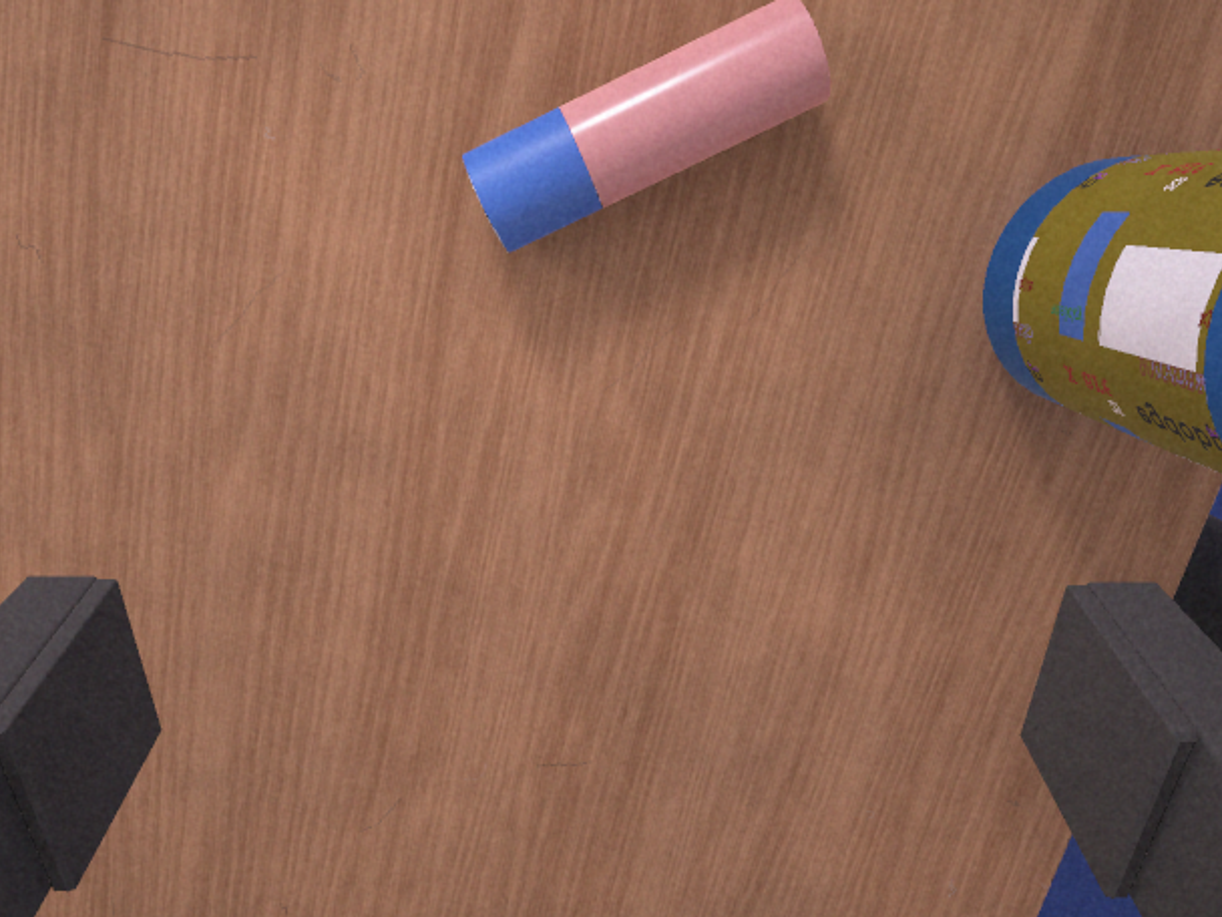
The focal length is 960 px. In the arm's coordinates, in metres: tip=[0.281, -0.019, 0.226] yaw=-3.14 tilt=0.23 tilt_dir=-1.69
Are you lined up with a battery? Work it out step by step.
Battery: pixel (650, 123)
Spot straight below the gripper: (574, 384)
Gap right in the picture ≈ 0.013 m
Gap up in the picture ≈ 0.053 m
Picture right, in the arm's axes = (cos(yaw), sin(yaw)) = (cos(-3.14), sin(-3.14)) = (-1.000, -0.002)
Picture up, in the arm's axes = (-sin(yaw), cos(yaw)) = (0.002, -1.000)
Move = gap right × picture right + gap up × picture up = 0.013 × (-1.000, -0.002) + 0.053 × (0.002, -1.000) = (-0.013, -0.053) m
New position = tip + move = (0.281, -0.019) + (-0.013, -0.053) = (0.268, -0.072) m
Length of the move = √((-0.013)² + (-0.053)²) = 0.055 m
Lined up (within 0.02 m)? 0.055 ≥ 0.02, so no
